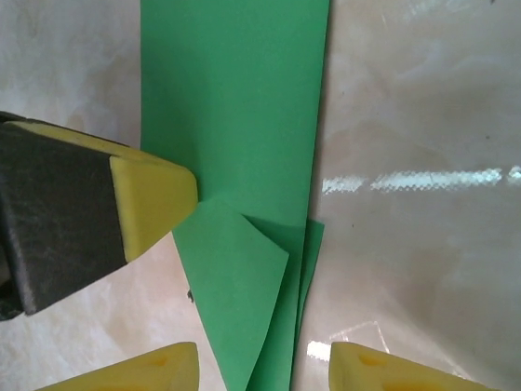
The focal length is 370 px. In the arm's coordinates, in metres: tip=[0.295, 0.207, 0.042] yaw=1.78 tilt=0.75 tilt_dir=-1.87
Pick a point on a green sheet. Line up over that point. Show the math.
Green sheet: at (232, 62)
Spot straight below the gripper: (330, 319)
Offset right in the picture ≈ -0.040 m
Offset up in the picture ≈ 0.088 m
Picture right, in the arm's axes = (cos(yaw), sin(yaw)) = (cos(1.78), sin(1.78)) = (-0.208, 0.978)
Picture up, in the arm's axes = (-sin(yaw), cos(yaw)) = (-0.978, -0.208)
Move = offset right · picture right + offset up · picture up = -0.040 · (-0.208, 0.978) + 0.088 · (-0.978, -0.208) = (-0.078, -0.057) m
Goal = tip + move = (0.295, 0.207) + (-0.078, -0.057) = (0.217, 0.150) m
Length of the move = √((-0.078)² + (-0.057)²) = 0.097 m
Lined up already (within 0.02 m)? 0.097 ≥ 0.02, so no
